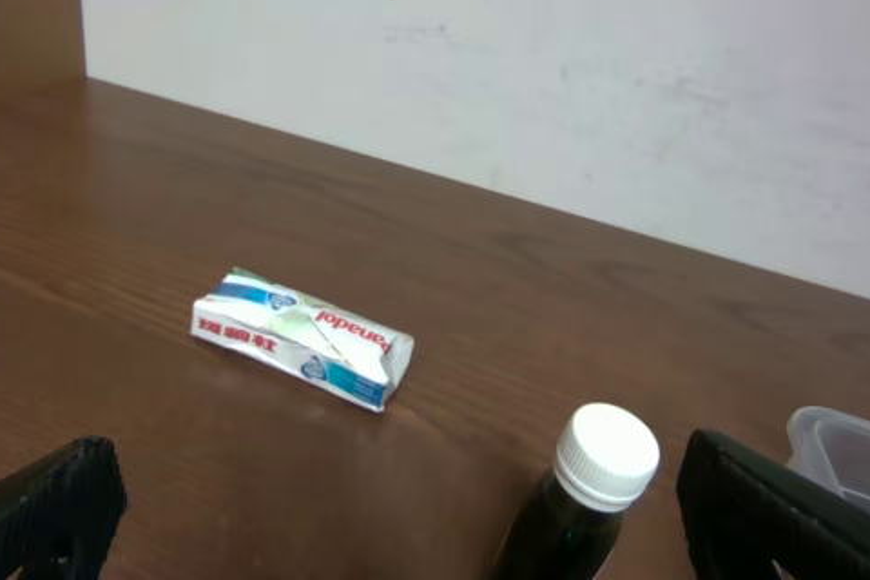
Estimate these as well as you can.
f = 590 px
A vertical line starts at the photo's centre and slides sideways. To reach a side edge without ever crossing the bottle at [566, 526], which way should it slide, left or right?
left
A hand reaching in from which edge of the photo is more likely to knock the white cap at [606, 452], left or right?
right
